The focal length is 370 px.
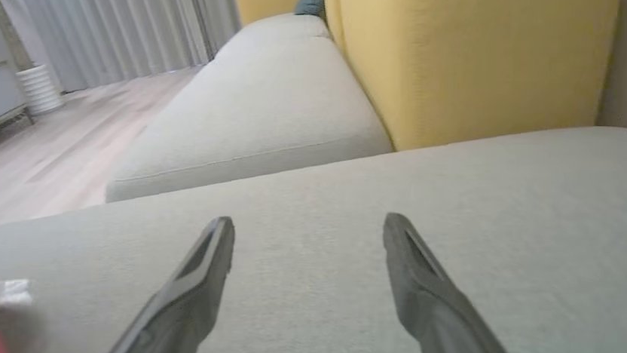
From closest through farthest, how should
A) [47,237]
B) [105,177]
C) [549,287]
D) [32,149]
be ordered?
[549,287]
[47,237]
[105,177]
[32,149]

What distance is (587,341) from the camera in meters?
0.22

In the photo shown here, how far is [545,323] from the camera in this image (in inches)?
9.11

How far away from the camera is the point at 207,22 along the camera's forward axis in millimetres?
3588

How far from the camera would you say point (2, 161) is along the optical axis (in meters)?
2.11

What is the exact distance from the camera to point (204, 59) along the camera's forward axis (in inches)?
145.47

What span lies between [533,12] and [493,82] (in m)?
0.10

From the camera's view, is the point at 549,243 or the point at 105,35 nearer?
the point at 549,243

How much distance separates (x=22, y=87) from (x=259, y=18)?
1945 millimetres

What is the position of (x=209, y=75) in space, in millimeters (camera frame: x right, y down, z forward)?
(-348, -336, 1243)

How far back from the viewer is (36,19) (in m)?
3.49

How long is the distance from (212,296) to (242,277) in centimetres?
23.5

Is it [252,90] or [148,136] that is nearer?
[148,136]

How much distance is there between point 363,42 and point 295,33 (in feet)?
2.98

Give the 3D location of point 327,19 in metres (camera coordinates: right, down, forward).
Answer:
(0.079, -0.903, 2.196)

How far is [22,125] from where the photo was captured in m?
2.85

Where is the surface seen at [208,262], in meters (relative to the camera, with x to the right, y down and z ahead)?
(-0.025, 0.020, 0.086)

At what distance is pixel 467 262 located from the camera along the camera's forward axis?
286 mm

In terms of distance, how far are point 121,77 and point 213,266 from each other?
429.5 centimetres

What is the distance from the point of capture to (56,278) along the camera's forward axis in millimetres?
360

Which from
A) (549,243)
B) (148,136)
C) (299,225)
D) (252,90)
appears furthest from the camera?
(252,90)

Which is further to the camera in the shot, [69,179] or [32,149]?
[32,149]

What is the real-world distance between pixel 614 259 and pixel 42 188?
6.469 feet
